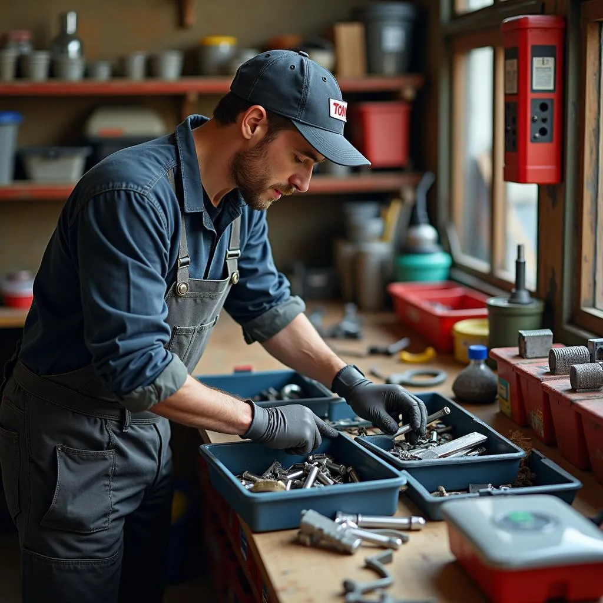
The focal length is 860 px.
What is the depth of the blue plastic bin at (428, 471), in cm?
188.9
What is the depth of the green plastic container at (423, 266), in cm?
369.9
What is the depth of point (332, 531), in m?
1.650
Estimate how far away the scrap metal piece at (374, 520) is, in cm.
173.4
